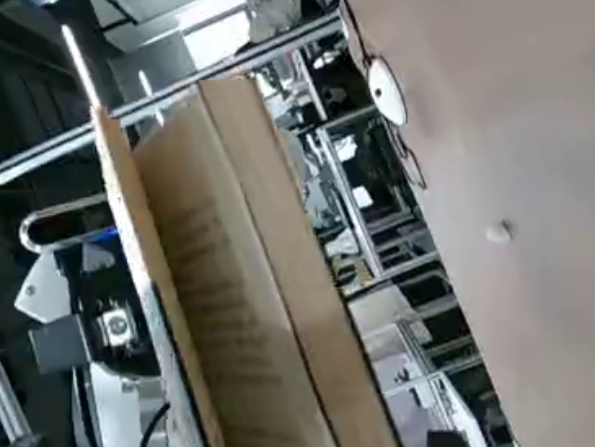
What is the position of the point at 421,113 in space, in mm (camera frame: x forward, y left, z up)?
(1077, -210, 188)

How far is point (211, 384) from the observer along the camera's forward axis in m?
0.184

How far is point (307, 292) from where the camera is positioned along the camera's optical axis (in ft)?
0.523

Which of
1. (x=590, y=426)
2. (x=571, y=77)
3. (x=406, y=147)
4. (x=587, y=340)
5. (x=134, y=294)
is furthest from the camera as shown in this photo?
(x=406, y=147)

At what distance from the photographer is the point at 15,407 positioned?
5.198 feet

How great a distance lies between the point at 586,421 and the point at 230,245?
0.834m

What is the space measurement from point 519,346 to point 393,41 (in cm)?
55.9

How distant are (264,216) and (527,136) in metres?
0.534

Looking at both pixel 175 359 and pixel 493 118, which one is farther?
pixel 493 118

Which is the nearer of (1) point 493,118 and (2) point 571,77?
(2) point 571,77

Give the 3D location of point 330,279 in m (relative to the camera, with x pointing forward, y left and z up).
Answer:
(0.162, -0.008, -0.014)

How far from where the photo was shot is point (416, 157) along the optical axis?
4.278ft

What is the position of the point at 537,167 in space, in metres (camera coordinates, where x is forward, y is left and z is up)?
(0.644, -0.242, 0.057)

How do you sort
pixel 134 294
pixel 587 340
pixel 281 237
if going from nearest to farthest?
pixel 281 237
pixel 134 294
pixel 587 340

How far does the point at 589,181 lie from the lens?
1.762ft

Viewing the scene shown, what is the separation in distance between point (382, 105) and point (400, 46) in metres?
0.209

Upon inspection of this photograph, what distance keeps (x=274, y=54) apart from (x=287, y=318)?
1385 millimetres

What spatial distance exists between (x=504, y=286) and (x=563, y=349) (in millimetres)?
194

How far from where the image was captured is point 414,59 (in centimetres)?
96.3

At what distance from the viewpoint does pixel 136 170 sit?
189 millimetres

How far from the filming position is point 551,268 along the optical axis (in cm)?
73.1

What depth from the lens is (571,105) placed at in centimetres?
51.2

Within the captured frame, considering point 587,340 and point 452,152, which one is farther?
point 452,152
